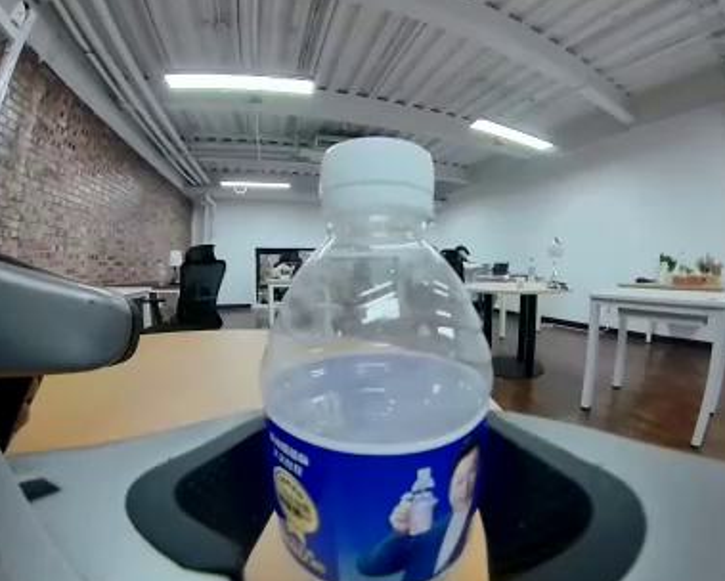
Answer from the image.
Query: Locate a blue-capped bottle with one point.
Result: not in this picture
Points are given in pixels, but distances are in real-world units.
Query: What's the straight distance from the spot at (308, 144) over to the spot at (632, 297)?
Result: 12.7 feet
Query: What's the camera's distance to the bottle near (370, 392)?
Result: 0.2 feet
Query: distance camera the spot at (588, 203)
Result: 9.3 feet
